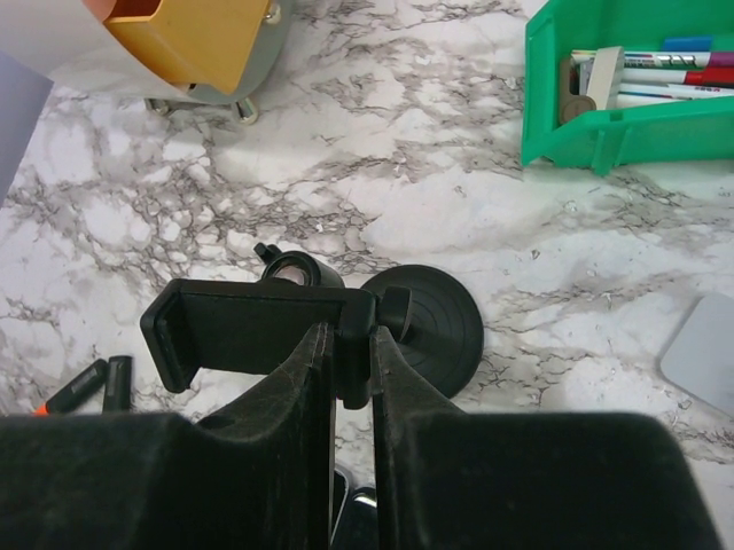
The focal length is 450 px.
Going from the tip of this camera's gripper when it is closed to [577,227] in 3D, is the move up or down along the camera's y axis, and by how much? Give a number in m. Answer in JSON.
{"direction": "up", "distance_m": 0.057}

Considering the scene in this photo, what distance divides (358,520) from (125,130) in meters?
0.493

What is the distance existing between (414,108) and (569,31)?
13.4cm

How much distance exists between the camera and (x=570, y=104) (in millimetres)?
322

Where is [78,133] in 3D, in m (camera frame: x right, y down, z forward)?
(-0.365, -0.181, 0.555)

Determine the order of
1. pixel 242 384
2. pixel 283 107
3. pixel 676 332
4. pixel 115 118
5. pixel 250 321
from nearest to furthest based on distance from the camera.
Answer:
pixel 250 321 < pixel 676 332 < pixel 242 384 < pixel 283 107 < pixel 115 118

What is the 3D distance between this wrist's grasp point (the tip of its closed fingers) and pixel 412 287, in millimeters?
206

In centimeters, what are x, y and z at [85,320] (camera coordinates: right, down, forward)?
(-30.8, 4.5, 48.1)

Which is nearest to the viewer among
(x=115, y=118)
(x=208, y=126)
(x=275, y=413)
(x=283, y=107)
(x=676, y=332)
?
(x=275, y=413)

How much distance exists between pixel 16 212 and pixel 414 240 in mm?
521

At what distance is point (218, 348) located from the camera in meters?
0.157

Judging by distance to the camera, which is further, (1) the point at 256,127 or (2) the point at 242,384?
(1) the point at 256,127

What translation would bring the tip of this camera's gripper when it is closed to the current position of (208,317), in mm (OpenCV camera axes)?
(-49, -6, 2)

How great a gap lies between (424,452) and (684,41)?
0.413 meters

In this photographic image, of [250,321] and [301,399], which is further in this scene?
[250,321]

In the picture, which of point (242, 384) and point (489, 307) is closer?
point (489, 307)

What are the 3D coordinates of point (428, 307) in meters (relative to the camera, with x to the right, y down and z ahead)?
(0.044, 0.022, 0.342)

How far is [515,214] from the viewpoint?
351 millimetres

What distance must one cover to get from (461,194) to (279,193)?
0.174 metres

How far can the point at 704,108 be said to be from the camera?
0.248 metres

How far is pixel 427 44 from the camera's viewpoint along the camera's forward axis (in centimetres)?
41.3

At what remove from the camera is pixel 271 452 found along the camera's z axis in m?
0.051

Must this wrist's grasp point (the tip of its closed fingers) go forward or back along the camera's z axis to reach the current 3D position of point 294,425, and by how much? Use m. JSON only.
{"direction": "back", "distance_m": 0.078}

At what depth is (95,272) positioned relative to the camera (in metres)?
0.491

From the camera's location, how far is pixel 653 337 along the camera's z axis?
302mm

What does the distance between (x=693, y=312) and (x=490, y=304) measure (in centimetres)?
13.2

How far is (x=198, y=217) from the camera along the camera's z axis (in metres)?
0.459
